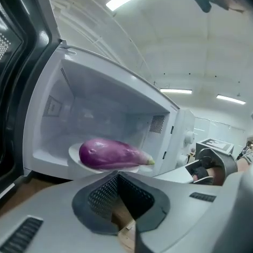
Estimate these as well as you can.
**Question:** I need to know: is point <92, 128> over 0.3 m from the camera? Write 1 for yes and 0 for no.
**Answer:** 1

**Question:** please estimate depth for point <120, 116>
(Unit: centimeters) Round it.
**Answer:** 42 cm

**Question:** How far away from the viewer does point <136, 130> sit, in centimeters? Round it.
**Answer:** 32 cm

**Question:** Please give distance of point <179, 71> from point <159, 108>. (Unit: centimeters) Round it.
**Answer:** 373 cm

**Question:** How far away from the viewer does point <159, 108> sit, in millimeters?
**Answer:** 208 mm

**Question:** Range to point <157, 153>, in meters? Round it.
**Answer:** 0.22 m

